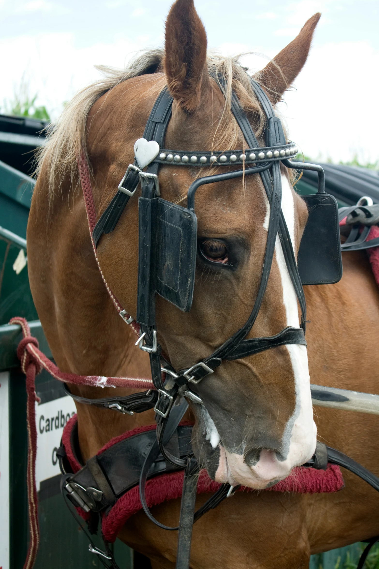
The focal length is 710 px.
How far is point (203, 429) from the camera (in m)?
1.06
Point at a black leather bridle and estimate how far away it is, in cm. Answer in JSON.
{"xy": [147, 235], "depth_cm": 102.2}
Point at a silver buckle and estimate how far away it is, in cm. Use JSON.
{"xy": [84, 495], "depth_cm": 123.4}
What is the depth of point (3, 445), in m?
1.40
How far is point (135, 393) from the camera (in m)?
1.18
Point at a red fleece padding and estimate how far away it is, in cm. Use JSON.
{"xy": [205, 483], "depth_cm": 116.0}
